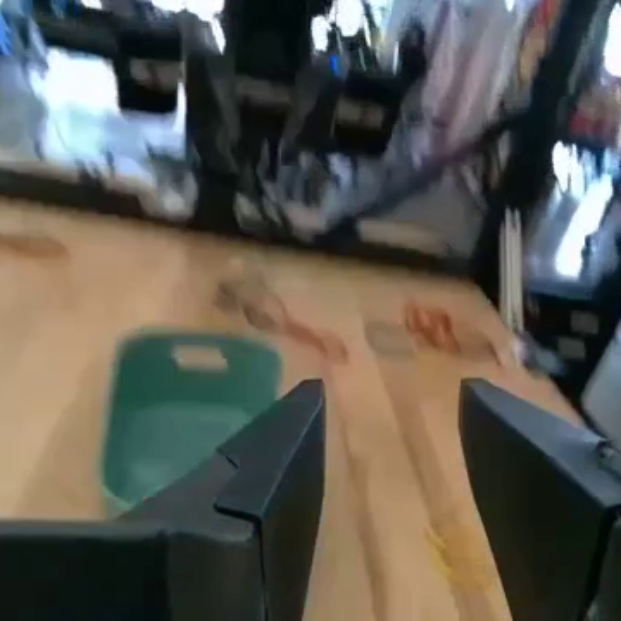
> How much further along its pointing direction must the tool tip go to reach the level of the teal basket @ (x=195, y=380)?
24.6 centimeters in the pointing direction.
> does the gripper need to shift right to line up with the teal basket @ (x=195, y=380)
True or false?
False.
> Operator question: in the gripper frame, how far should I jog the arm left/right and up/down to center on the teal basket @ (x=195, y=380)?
Shift 11.0 centimeters left and 11.6 centimeters down.
